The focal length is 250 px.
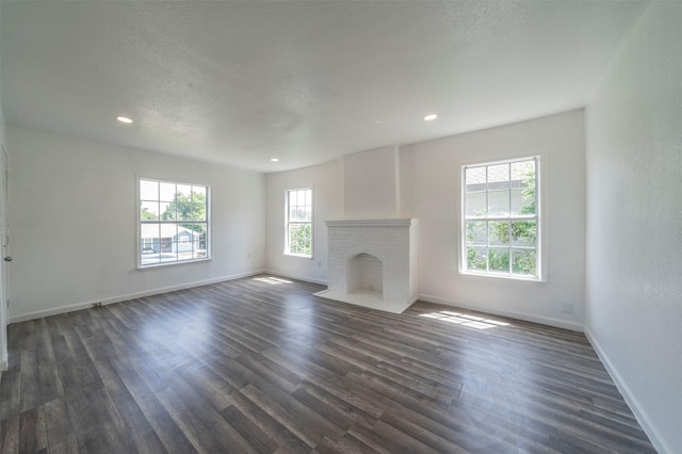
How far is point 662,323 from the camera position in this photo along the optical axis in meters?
1.42

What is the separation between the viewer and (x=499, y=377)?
210 centimetres

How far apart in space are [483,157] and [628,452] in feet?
10.2

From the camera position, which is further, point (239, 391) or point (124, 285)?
point (124, 285)

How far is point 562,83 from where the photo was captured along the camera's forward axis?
7.64 feet

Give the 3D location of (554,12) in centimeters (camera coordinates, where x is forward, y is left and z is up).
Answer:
(152, -132, 132)

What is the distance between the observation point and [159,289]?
15.1ft

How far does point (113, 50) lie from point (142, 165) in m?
3.14

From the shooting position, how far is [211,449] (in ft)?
4.78

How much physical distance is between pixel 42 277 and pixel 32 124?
207 centimetres

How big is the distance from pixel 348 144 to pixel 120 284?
14.7 feet

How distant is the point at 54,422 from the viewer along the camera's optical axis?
168 centimetres

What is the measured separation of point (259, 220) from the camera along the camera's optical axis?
251 inches

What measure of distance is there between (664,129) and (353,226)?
11.6ft

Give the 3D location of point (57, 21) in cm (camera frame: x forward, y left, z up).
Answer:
(156, 180, 130)

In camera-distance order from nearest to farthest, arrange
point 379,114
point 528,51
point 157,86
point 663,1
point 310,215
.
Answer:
point 663,1 < point 528,51 < point 157,86 < point 379,114 < point 310,215

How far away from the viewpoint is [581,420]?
165 centimetres

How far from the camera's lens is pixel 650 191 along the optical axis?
1.55m

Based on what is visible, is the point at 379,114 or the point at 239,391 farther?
the point at 379,114

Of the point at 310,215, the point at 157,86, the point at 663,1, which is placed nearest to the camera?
the point at 663,1

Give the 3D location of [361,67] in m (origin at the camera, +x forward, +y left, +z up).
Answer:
(2.03, -0.17, 1.31)

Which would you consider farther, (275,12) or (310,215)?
(310,215)

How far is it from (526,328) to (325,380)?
2572mm
